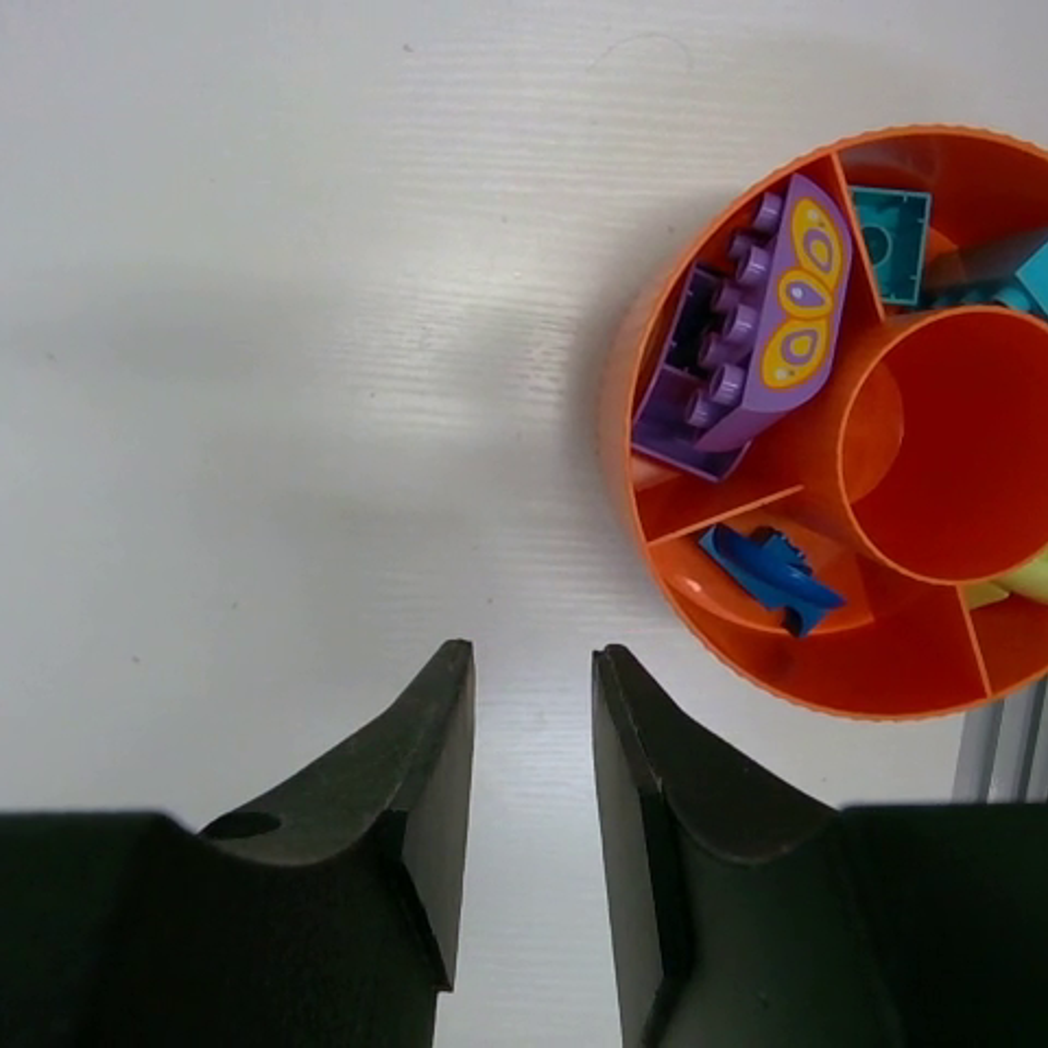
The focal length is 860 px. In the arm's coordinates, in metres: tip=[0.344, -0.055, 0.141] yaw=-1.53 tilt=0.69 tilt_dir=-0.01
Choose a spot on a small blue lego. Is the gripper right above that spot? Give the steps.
Small blue lego: pixel (763, 562)
Spot straight below the gripper: (518, 522)
Gap right in the picture ≈ 0.075 m
Gap up in the picture ≈ -0.006 m
Picture right, in the arm's axes = (cos(yaw), sin(yaw)) = (cos(-1.53), sin(-1.53)) = (0.041, -0.999)
Picture up, in the arm's axes = (-sin(yaw), cos(yaw)) = (0.999, 0.041)
Move = gap right * picture right + gap up * picture up = 0.075 * (0.041, -0.999) + (-0.006) * (0.999, 0.041) = (-0.003, -0.075) m
New position = tip + move = (0.344, -0.055) + (-0.003, -0.075) = (0.341, -0.130) m
Length of the move = sqrt((-0.003)^2 + (-0.075)^2) = 0.075 m
Lined up (within 0.02 m)? 0.075 >= 0.02, so no
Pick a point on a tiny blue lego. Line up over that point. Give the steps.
Tiny blue lego: pixel (894, 217)
Spot straight below the gripper: (518, 522)
Gap right in the picture ≈ 0.112 m
Gap up in the picture ≈ 0.097 m
Picture right, in the arm's axes = (cos(yaw), sin(yaw)) = (cos(-1.53), sin(-1.53)) = (0.041, -0.999)
Picture up, in the arm's axes = (-sin(yaw), cos(yaw)) = (0.999, 0.041)
Move = gap right * picture right + gap up * picture up = 0.112 * (0.041, -0.999) + 0.097 * (0.999, 0.041) = (0.101, -0.108) m
New position = tip + move = (0.344, -0.055) + (0.101, -0.108) = (0.445, -0.163) m
Length of the move = sqrt(0.101^2 + (-0.108)^2) = 0.148 m
Lined up before moving (within 0.02 m)? 0.148 >= 0.02, so no
